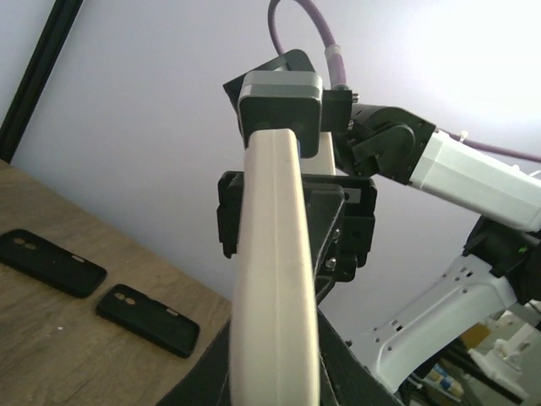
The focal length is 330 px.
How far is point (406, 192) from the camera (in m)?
0.688
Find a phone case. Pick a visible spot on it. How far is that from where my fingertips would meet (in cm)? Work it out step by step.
Where the fingertips would meet: at (276, 326), depth ≈ 9.5 cm
Phone case: at (124, 306), depth ≈ 48.7 cm
Forward = object depth - fingertip depth = 48.7 - 9.5 = 39.2 cm
Right of the fingertips ≈ -22.2 cm
Down from the fingertips ≈ 11.4 cm
Total distance = √(forward² + right² + down²) = √(39.2² + (-22.2)² + 11.4²) = 46.5 cm
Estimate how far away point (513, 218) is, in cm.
34.1
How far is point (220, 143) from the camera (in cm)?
69.9
